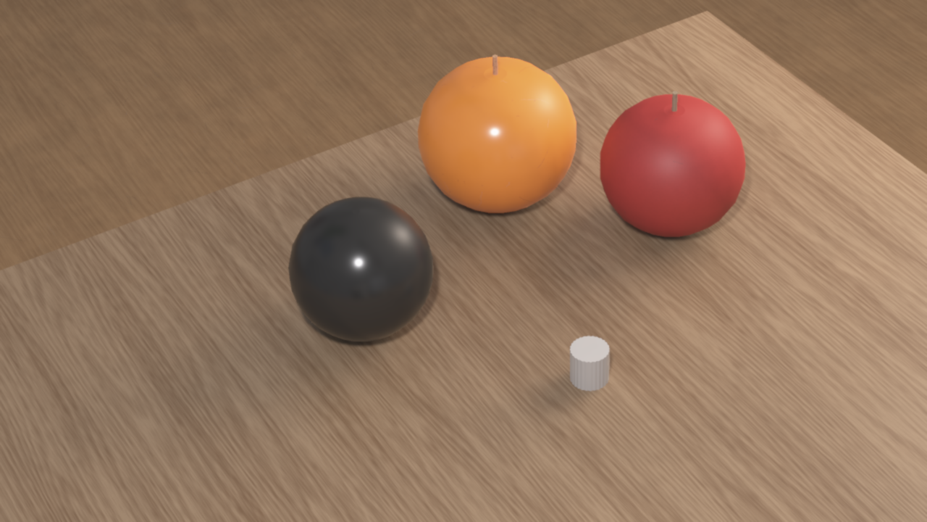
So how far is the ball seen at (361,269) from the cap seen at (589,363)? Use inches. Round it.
approx. 4 inches

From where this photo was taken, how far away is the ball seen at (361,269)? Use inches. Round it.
approx. 35 inches

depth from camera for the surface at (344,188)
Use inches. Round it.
approx. 40 inches

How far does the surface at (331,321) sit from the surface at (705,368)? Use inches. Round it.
approx. 7 inches

